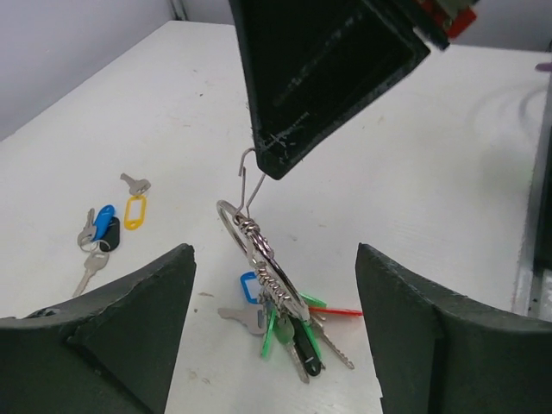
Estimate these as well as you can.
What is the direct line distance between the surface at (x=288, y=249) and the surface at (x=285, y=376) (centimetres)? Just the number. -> 11.2
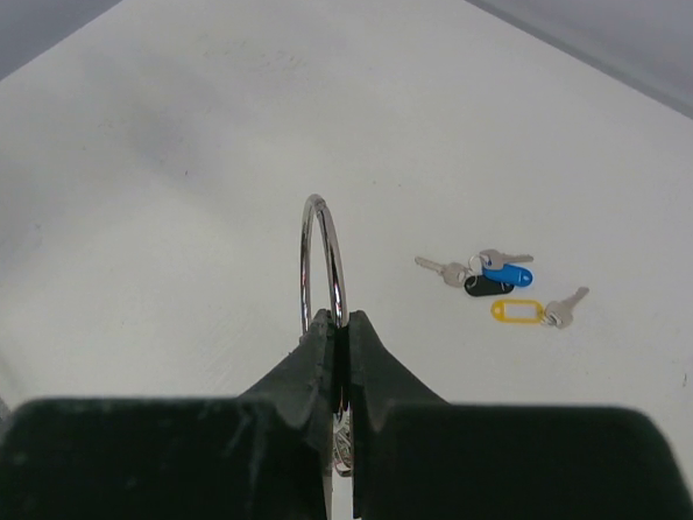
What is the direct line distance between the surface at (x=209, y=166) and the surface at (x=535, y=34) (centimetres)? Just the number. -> 44.9
